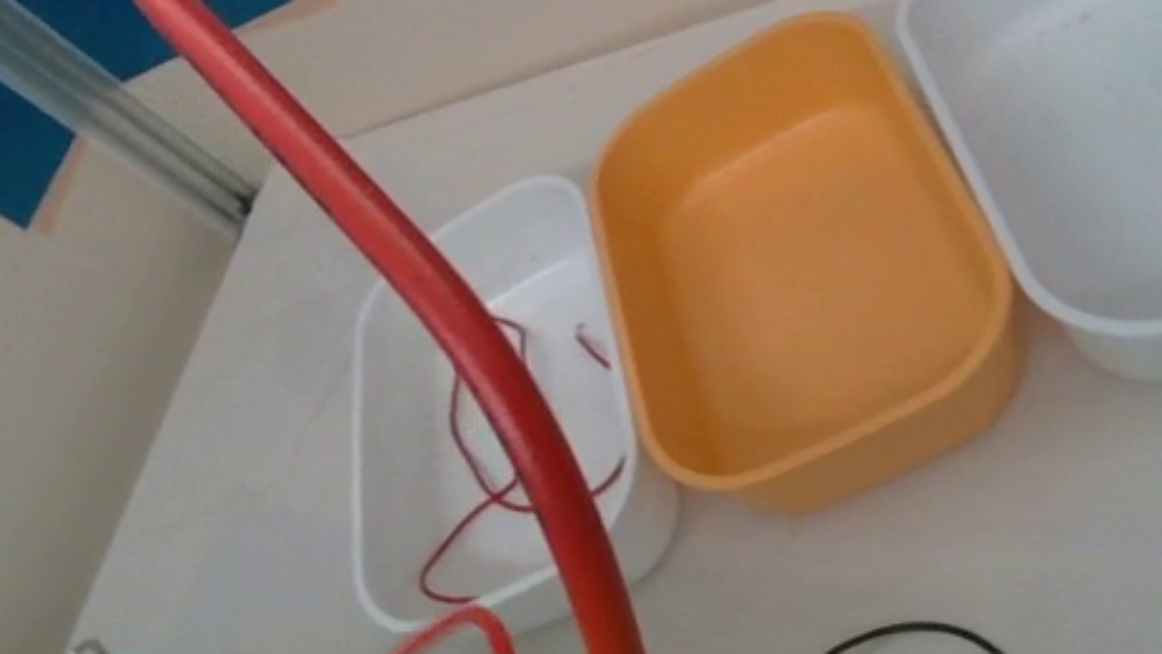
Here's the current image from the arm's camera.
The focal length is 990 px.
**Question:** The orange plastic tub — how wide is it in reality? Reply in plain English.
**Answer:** Probably around 16.2 cm.

